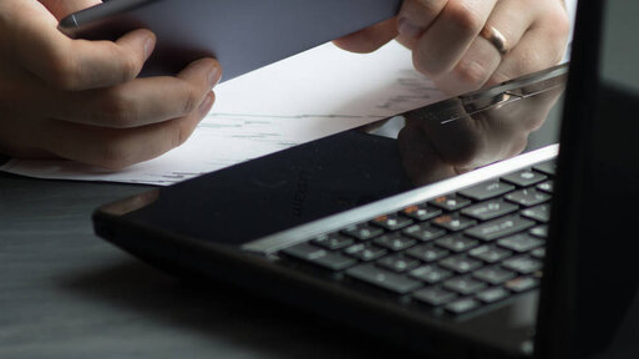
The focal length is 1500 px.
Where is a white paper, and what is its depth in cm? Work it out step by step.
Position in the image: (275, 114)
Edge pixels: (3, 170), (414, 69)
Span in pixels = √((414 - 3)² + (170 - 69)²) = 423 px
True span ≈ 22.0 cm
Distance = focal length · true span / span in pixels = 1500 · 22.0 / 423 = 78.0 cm
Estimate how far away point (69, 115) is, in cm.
66.9
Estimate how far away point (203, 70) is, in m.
0.688
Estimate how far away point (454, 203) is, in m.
0.534
